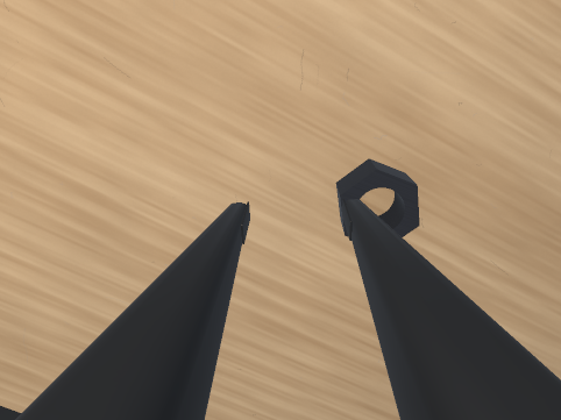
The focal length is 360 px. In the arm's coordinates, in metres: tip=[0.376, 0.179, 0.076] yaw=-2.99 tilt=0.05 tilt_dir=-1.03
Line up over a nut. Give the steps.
Nut: pixel (386, 178)
Spot straight below the gripper: (297, 167)
Error right in the image ≈ 0.044 m
Error up in the image ≈ -0.001 m
Image right, in the arm's axes = (cos(yaw), sin(yaw)) = (cos(-2.99), sin(-2.99)) = (-0.989, -0.151)
Image up, in the arm's axes = (-sin(yaw), cos(yaw)) = (0.151, -0.989)
Move = error right × image right + error up × image up = 0.044 × (-0.989, -0.151) + (-0.001) × (0.151, -0.989) = (-0.044, -0.006) m
Target = tip + move = (0.376, 0.179) + (-0.044, -0.006) = (0.332, 0.173) m
Distance to move = √((-0.044)² + (-0.006)²) = 0.044 m
Lined up to begin with (within 0.02 m)? 0.044 ≥ 0.02, so no
